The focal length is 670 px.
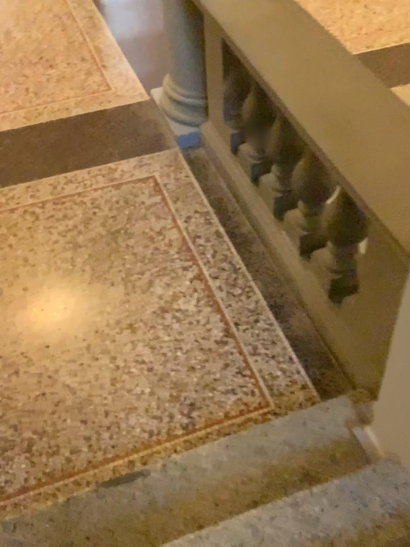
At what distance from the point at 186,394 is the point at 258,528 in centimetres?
79

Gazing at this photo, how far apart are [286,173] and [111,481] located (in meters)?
1.48

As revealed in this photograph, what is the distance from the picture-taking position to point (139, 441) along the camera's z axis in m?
2.36

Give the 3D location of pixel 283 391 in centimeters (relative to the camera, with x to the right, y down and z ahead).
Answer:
(29, 44, 246)

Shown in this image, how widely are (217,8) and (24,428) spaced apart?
1.83 m

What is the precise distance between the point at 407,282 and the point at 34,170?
2514 millimetres

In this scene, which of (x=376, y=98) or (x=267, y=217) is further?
(x=267, y=217)

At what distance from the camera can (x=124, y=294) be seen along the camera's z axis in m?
2.89

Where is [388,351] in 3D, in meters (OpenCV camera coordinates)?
(0.50, 0.21, 1.78)

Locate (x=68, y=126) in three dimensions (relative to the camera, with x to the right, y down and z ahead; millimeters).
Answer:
(-781, -839, 3859)

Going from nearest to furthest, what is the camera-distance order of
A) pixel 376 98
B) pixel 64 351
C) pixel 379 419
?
pixel 379 419, pixel 376 98, pixel 64 351

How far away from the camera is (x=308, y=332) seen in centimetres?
265

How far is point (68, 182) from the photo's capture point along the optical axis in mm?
3491

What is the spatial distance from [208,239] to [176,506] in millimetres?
1416

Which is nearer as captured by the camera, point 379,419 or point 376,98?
point 379,419

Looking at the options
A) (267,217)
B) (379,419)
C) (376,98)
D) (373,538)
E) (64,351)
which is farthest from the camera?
(267,217)

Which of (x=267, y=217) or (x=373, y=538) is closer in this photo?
(x=373, y=538)

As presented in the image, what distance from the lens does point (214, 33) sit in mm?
3110

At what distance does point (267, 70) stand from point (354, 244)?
702 millimetres

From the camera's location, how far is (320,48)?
2497mm

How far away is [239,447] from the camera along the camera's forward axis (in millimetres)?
2158

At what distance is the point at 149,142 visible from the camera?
3686 mm

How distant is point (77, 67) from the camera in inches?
174
